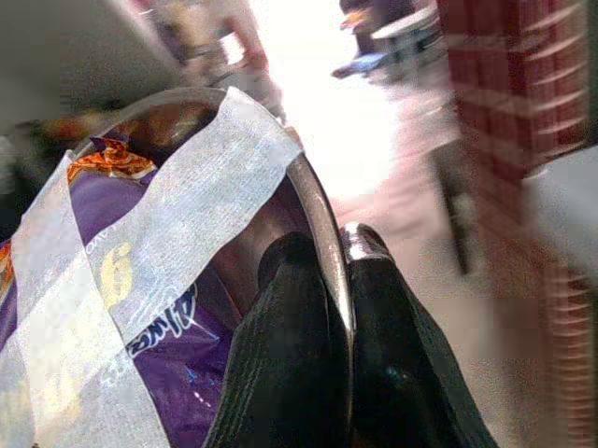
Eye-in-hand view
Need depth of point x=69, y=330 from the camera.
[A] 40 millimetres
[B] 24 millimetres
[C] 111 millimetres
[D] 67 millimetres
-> C
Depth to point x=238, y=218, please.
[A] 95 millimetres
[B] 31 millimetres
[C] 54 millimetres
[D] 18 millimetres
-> A
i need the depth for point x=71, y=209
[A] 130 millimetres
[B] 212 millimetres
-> A
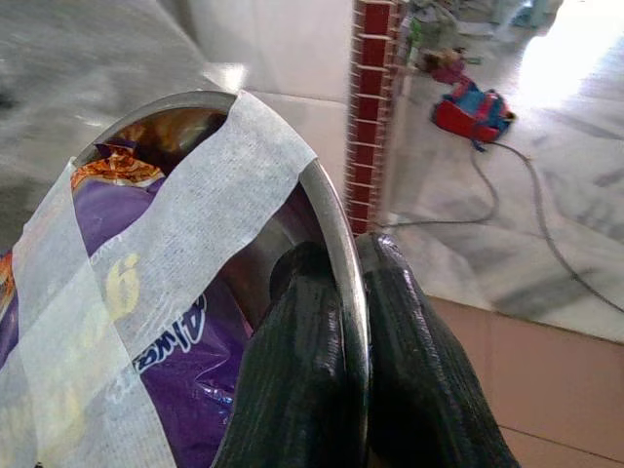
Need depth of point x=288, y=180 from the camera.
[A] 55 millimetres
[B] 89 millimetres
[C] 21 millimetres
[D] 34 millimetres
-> B
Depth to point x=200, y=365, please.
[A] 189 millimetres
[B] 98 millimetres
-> B
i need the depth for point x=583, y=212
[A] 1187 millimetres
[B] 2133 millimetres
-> A
